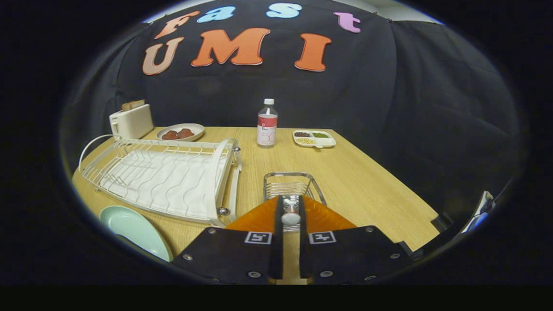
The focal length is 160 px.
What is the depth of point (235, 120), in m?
0.711
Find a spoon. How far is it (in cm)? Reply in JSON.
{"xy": [291, 216], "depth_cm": 10.5}
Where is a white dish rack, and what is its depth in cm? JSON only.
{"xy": [162, 176], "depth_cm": 28.4}
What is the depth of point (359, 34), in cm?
57.6
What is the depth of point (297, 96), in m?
0.699
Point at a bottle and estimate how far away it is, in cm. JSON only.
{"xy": [267, 123], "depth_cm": 45.0}
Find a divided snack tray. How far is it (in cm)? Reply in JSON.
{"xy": [314, 138], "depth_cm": 56.7}
